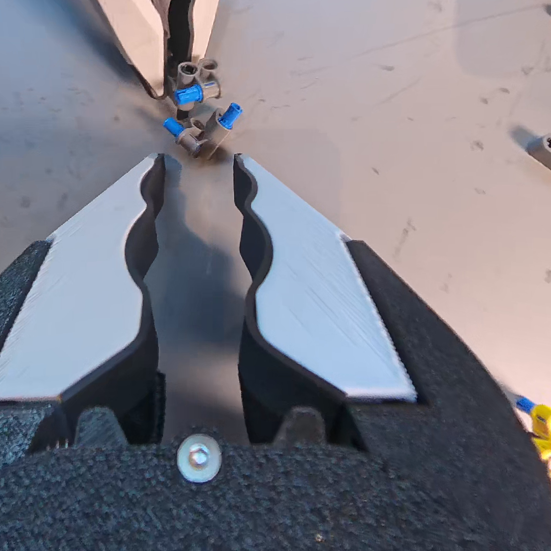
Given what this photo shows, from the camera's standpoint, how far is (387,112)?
0.164 m

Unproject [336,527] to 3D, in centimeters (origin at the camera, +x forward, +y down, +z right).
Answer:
(5.4, 2.7, 0.6)

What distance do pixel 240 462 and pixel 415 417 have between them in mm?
28

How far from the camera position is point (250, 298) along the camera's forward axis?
0.273ft

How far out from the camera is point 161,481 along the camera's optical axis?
0.175 ft

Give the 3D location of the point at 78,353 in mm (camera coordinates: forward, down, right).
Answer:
(67, 13, -34)

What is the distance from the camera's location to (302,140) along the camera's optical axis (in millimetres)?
158

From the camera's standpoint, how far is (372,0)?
0.164m

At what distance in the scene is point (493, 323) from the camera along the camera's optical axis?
0.169 metres

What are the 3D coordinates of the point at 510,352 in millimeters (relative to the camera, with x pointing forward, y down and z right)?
(170, 24, 81)

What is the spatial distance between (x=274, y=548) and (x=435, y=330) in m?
0.047

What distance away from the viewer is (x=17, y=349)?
0.217ft

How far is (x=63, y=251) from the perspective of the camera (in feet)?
0.275

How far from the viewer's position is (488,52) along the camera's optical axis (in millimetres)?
172
